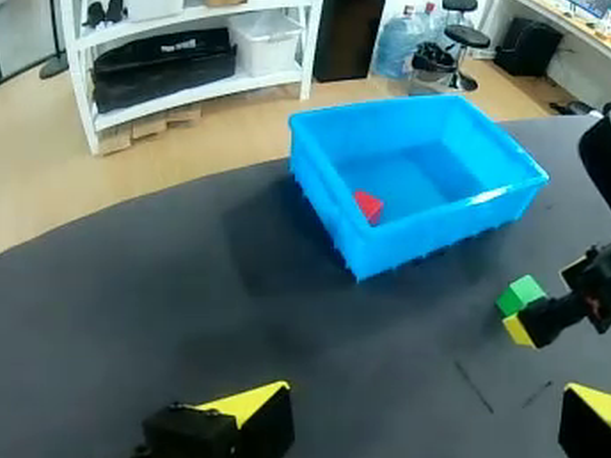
The box located at column 411, row 183 is at a depth of 0.40 metres.
The additional distance from the camera to point column 482, row 6, beyond point column 274, row 22, is 0.40 metres.
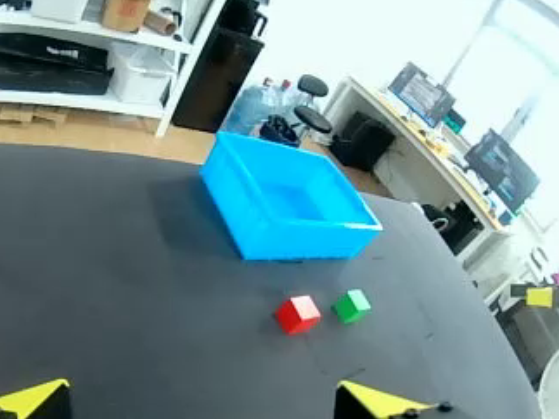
The red cube located at column 298, row 314 is at a depth of 0.36 metres.
The additional distance from the camera to point column 310, row 238, beyond point column 203, row 360, is 0.16 metres.
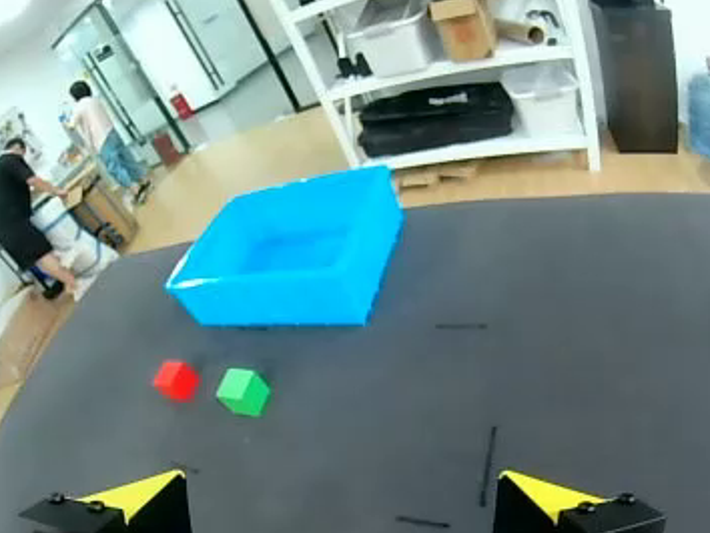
Point column 283, row 19 is at a depth of 1.58 metres.
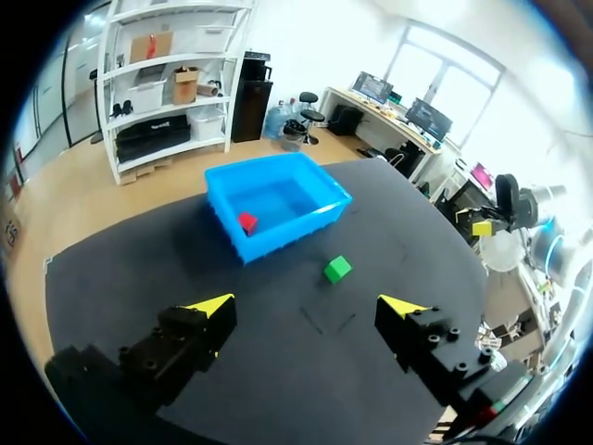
The green cube located at column 338, row 269 is at a depth of 0.30 metres.
